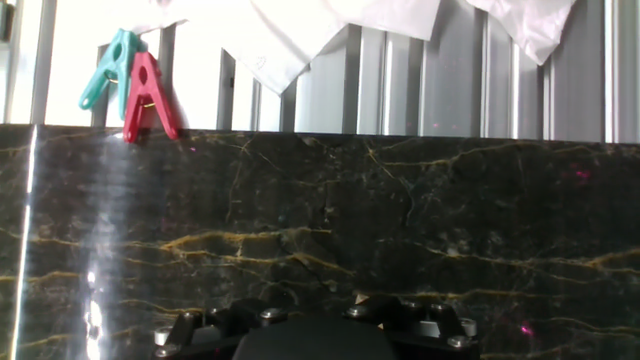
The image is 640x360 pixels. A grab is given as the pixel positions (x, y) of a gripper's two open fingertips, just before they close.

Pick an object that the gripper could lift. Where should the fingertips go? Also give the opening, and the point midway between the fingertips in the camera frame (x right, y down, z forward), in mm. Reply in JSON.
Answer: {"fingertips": [[116, 160], [161, 32]], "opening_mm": 86, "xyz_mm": [-115, -50, 285]}

